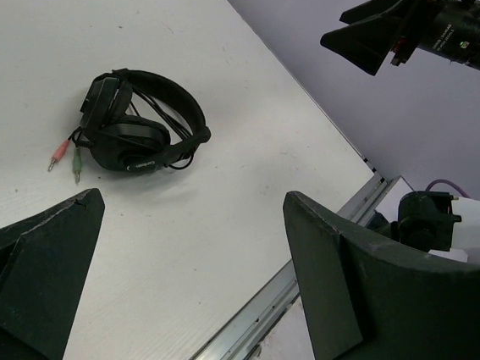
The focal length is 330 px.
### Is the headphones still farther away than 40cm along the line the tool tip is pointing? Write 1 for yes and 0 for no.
0

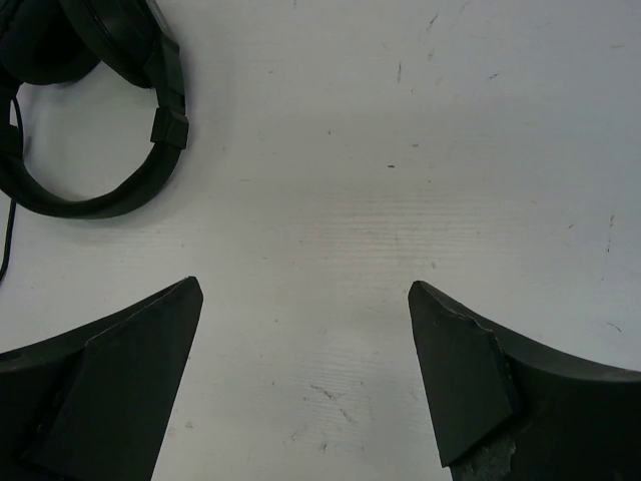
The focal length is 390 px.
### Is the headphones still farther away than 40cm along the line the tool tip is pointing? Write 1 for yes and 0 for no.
0

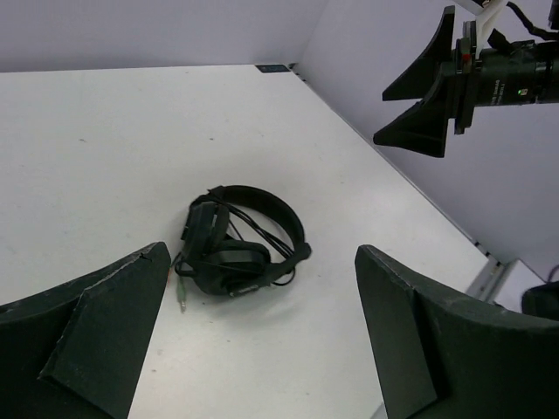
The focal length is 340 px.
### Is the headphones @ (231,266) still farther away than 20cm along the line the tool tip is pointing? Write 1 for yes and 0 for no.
0

